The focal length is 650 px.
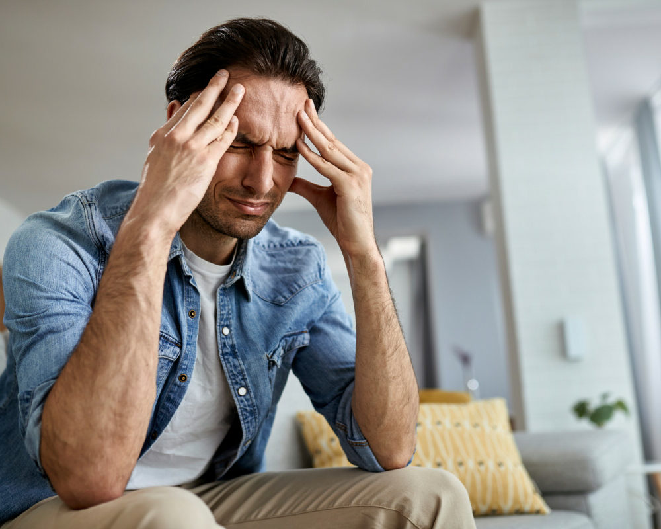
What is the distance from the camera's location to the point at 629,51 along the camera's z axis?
425 cm

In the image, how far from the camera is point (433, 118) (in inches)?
206

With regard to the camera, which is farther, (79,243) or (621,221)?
(621,221)

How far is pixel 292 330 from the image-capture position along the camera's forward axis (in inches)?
49.4

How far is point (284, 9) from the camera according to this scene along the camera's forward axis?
3580mm

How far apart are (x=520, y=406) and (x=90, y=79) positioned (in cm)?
337

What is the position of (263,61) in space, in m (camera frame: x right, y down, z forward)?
(-0.12, -0.37, 1.18)

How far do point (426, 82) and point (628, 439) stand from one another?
2.97m

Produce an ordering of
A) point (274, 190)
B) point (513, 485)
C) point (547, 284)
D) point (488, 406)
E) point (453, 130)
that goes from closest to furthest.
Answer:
1. point (274, 190)
2. point (513, 485)
3. point (488, 406)
4. point (547, 284)
5. point (453, 130)

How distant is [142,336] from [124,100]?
419cm

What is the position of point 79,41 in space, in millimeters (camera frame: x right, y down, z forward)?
(-1491, -1326, 3857)

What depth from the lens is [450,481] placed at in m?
0.96

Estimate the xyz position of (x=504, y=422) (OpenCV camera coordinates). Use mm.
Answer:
(543, 493, 2029)

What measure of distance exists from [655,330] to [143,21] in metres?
4.34

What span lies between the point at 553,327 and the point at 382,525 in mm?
2440

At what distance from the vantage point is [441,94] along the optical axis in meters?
4.76

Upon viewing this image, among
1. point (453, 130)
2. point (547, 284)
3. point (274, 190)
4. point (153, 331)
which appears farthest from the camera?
point (453, 130)

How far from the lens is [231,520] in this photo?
107 centimetres

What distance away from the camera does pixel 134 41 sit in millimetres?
3896

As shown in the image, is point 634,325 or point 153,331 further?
point 634,325

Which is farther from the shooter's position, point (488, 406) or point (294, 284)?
point (488, 406)

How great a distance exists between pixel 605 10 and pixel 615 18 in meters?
0.13

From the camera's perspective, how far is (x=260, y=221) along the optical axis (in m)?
1.19
